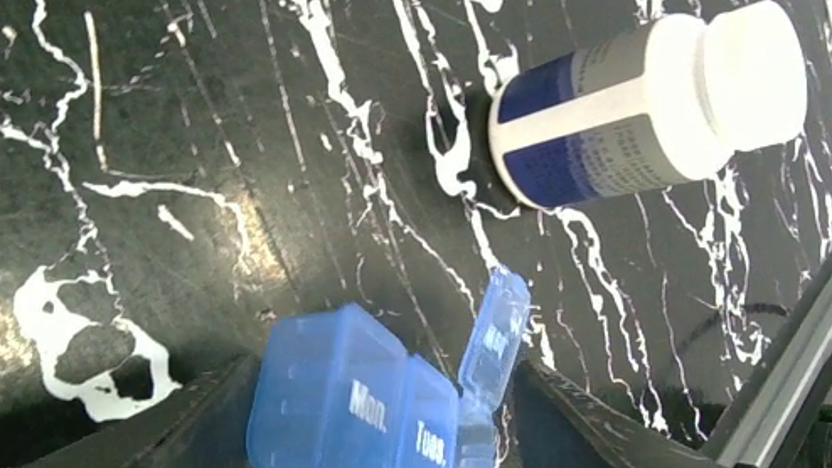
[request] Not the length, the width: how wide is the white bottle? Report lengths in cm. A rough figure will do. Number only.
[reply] 5
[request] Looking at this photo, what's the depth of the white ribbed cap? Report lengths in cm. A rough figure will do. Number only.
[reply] 17
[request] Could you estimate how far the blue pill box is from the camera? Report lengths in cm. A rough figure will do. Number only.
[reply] 14
